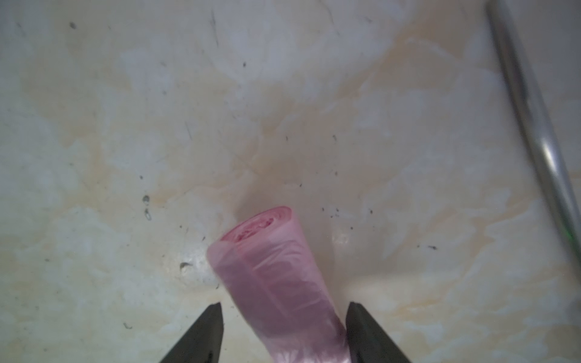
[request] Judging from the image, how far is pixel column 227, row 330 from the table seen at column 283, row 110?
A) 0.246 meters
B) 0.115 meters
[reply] B
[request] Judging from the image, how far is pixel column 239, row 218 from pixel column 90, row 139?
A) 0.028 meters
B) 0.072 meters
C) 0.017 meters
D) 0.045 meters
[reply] B
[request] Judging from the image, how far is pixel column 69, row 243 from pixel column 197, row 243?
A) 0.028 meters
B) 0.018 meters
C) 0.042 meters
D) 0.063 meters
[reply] D
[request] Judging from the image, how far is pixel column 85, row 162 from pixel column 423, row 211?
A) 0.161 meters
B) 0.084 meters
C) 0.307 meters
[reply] A
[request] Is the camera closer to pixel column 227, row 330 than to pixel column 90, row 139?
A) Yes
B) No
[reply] B
